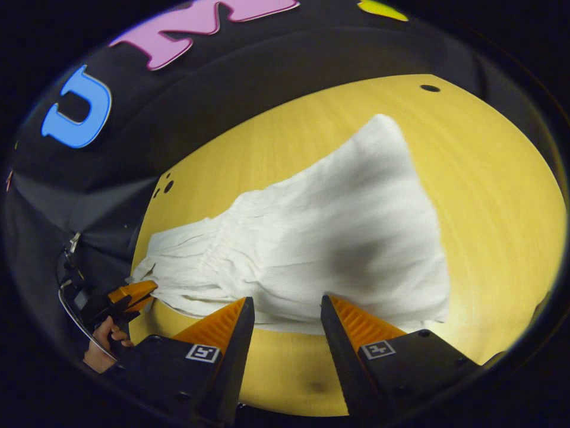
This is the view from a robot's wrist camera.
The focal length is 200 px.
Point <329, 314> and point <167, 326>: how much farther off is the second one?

approximately 16.4 cm

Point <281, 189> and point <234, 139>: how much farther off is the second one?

approximately 21.1 cm

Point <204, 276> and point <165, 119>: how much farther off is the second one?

approximately 12.0 cm

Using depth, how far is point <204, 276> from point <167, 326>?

approximately 20.0 cm

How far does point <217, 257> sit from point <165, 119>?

approximately 45.0 cm

